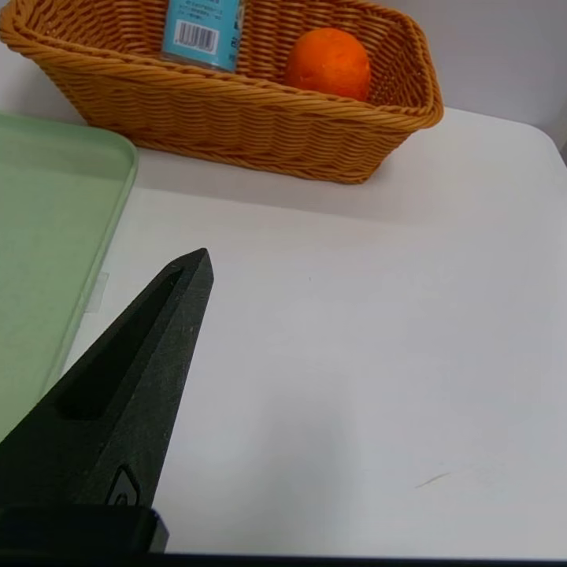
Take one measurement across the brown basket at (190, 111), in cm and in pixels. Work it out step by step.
Real size ≈ 26.8 cm
Edges: (62, 91), (439, 91)
Size in the image = 439 - 62 = 377 px
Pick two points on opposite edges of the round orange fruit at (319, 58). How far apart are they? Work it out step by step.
Real size ≈ 6.4 cm
Edges: (291, 53), (370, 69)
Size in the image = √((370 - 291)² + (69 - 53)²) = 81 px
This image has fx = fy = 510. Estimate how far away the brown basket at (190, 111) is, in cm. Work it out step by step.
Depth = focal length · real size / size in the image = 510 · 26.8 / 377 = 36.3 cm
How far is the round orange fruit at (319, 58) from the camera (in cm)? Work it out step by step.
Depth = focal length · real size / size in the image = 510 · 6.4 / 81 = 40.3 cm
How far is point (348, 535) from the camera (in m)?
0.249
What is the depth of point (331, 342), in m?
0.324
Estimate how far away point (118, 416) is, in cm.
7.9
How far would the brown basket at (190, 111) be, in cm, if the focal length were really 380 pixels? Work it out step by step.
Depth = focal length · real size / size in the image = 380 · 26.8 / 377 = 27.0 cm
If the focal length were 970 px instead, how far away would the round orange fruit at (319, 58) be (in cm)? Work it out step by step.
Depth = focal length · real size / size in the image = 970 · 6.4 / 81 = 76.6 cm
